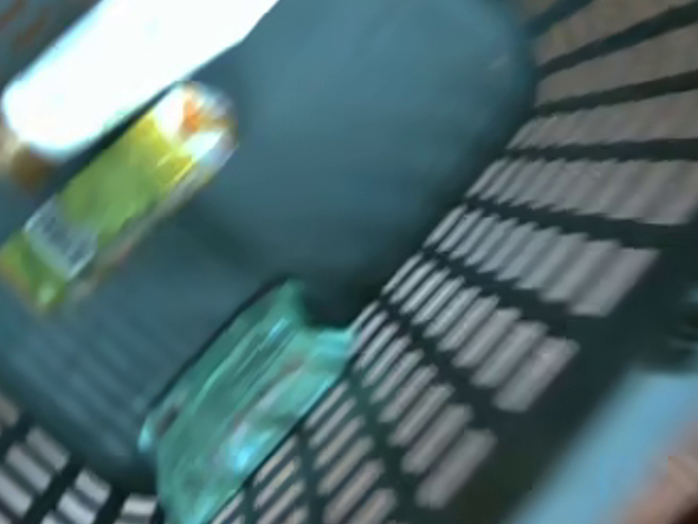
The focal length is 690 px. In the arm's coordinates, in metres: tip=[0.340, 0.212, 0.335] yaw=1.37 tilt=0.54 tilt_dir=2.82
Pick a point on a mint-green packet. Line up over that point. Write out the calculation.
Mint-green packet: at (239, 399)
Spot straight below the gripper: (287, 259)
Gap right in the image ≈ -0.024 m
Gap up in the image ≈ -0.067 m
Image right, in the arm's axes = (cos(yaw), sin(yaw)) = (cos(1.37), sin(1.37)) = (0.199, 0.980)
Image up, in the arm's axes = (-sin(yaw), cos(yaw)) = (-0.980, 0.199)
Move = gap right × image right + gap up × image up = -0.024 × (0.199, 0.980) + (-0.067) × (-0.980, 0.199) = (0.061, -0.037) m
New position = tip + move = (0.340, 0.212) + (0.061, -0.037) = (0.401, 0.175) m
Distance to move = √(0.061² + (-0.037)²) = 0.071 m
Lined up before the move (within 0.02 m)? 0.071 ≥ 0.02, so no
